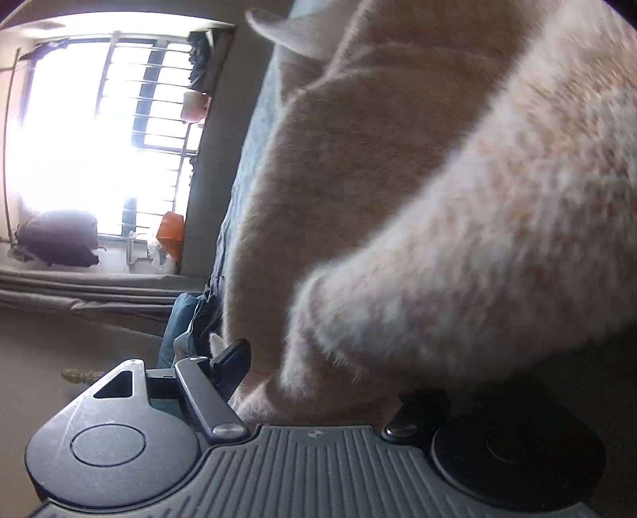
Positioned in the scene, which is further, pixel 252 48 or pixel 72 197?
pixel 72 197

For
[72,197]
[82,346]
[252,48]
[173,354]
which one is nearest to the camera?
[173,354]

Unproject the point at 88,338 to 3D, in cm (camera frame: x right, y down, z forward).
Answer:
(-136.3, 39.1, 135.6)

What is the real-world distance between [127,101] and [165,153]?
1.666 feet

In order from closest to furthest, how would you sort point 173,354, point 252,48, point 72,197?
point 173,354 < point 252,48 < point 72,197

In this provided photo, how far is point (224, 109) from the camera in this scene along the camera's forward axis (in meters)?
1.181

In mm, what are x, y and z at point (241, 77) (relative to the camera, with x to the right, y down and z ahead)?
(-344, -875, 1104)

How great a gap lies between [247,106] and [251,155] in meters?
0.779

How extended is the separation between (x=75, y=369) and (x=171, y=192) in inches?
55.50

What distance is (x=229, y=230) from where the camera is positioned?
0.768m

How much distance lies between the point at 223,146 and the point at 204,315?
3.308ft

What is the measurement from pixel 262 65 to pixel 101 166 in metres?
1.452

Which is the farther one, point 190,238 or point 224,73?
point 190,238

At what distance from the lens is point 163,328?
1542mm

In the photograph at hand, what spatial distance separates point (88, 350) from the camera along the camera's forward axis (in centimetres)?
130.3

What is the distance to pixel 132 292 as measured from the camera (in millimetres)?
1446

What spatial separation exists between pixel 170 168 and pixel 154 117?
40.7 cm

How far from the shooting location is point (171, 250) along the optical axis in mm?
1632

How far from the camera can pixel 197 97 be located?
1420mm

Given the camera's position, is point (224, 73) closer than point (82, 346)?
Yes

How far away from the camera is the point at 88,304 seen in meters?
1.297

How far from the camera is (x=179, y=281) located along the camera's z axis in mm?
1615

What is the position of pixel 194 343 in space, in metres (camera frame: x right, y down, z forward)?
(-0.251, 0.144, 0.559)
